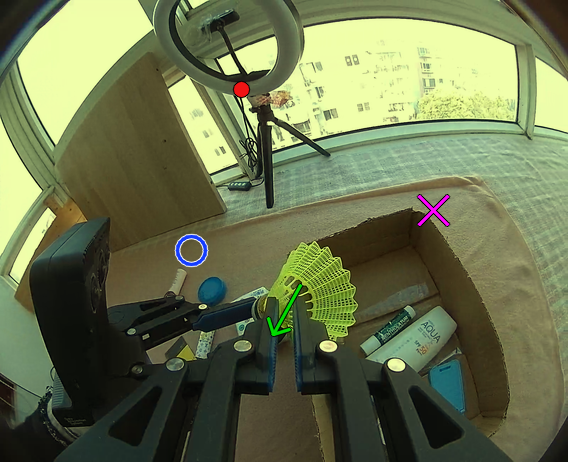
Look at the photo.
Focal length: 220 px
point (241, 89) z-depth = 0.290 m
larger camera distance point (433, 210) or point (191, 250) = point (191, 250)
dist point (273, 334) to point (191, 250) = 0.402 m
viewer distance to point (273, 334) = 0.085 m
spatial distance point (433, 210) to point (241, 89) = 0.369 m
